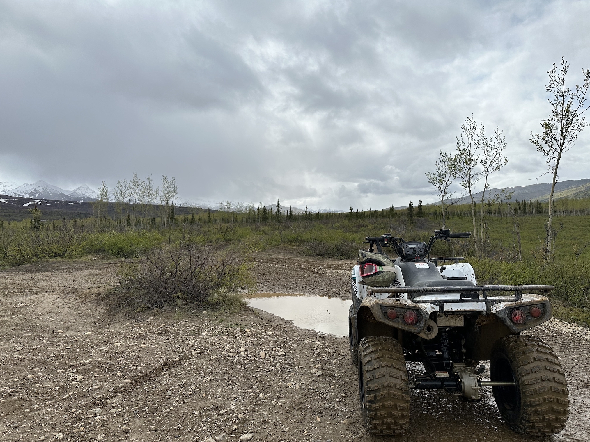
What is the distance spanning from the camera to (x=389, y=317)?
2387mm

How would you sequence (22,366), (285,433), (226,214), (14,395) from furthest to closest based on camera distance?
(226,214)
(22,366)
(14,395)
(285,433)

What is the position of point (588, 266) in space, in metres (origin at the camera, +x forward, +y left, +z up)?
(8.38, -7.55, -1.18)

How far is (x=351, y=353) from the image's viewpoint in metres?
3.94

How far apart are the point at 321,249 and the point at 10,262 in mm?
13633

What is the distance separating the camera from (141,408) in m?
3.18

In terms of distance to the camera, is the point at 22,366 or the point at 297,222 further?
the point at 297,222

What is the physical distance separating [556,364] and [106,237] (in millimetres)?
19372

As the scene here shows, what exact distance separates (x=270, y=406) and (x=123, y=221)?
46.1 meters

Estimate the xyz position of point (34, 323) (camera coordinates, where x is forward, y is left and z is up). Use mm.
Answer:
(5637, 4514, -1787)

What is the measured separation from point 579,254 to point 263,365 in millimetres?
9985

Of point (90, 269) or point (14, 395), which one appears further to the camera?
point (90, 269)

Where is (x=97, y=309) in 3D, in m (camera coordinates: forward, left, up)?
(6.40, 3.89, -1.75)

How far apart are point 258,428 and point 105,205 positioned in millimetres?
45241

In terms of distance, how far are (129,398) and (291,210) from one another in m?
50.2

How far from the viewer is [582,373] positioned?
154 inches

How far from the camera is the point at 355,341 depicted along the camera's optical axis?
129 inches

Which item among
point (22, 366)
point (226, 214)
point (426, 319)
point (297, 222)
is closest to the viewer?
point (426, 319)

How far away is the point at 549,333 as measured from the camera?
532 centimetres

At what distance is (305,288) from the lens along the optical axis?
9663 mm

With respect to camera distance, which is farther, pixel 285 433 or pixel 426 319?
pixel 285 433

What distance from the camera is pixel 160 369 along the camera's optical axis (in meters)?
3.98

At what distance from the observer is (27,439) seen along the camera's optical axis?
2.67 m
